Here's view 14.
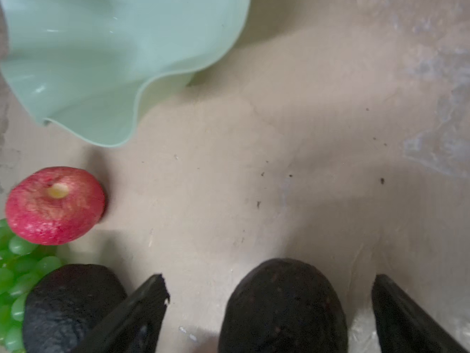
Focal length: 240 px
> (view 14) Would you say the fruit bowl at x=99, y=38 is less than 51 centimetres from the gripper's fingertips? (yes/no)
Yes
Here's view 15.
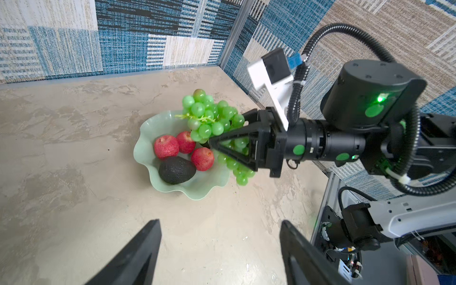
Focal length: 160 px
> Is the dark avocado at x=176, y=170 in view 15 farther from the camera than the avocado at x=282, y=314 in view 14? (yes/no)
Yes
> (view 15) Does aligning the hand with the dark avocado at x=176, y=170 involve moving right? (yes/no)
No
